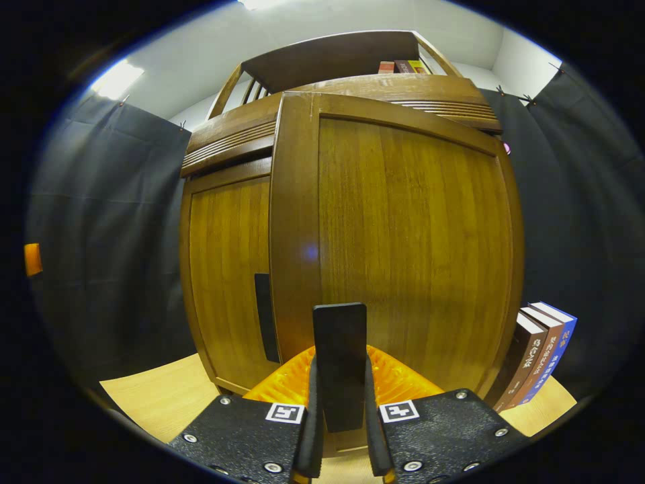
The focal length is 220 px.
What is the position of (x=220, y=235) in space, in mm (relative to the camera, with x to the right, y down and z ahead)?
(-165, -12, 322)

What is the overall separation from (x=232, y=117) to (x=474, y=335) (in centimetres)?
56.6

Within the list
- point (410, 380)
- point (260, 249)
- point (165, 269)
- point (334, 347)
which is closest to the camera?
point (410, 380)

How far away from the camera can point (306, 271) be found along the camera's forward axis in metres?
0.161

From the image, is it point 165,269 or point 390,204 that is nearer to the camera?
point 390,204

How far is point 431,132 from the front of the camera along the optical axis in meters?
0.178

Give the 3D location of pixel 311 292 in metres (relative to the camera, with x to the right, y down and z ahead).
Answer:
(-0.009, 0.044, 0.161)

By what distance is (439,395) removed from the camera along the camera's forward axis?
0.058 m

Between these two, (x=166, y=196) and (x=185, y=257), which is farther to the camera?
(x=166, y=196)

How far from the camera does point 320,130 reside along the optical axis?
0.168m

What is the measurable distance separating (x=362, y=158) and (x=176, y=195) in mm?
1240

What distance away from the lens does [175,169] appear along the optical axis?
1.009 m

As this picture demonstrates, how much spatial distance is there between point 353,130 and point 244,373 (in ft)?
1.573

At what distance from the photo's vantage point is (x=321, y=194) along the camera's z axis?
167mm

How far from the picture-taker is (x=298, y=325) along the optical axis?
15.6 cm

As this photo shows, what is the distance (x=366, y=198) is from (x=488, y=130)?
0.236 m

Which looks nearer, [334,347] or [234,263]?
[334,347]

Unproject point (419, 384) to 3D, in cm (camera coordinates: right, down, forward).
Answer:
(4.7, 8.0, 7.6)

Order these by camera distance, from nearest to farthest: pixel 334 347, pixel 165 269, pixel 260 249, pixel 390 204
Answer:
pixel 334 347
pixel 390 204
pixel 260 249
pixel 165 269

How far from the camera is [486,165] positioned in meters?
0.187

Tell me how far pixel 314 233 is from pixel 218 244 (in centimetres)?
22.9

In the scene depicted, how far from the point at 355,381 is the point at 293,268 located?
0.100 m

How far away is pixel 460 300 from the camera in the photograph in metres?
0.182
